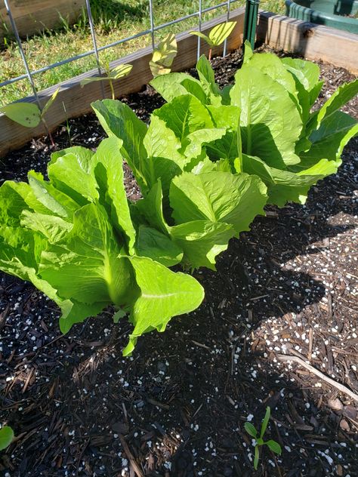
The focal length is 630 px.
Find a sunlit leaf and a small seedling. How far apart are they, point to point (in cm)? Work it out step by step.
Sunlit leaf: at (49, 103), depth: about 121.1 cm
Small seedling: at (260, 438), depth: about 91.6 cm
Difference across the image: about 66.0 cm
Depth difference = 121.1 - 91.6 = 29.5 cm
Distance = sqrt(difference across the image^2 + depth difference^2) = sqrt(66.0^2 + 29.5^2) = 72.3 cm
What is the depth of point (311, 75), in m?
1.089
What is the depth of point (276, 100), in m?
0.947
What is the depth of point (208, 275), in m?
1.112
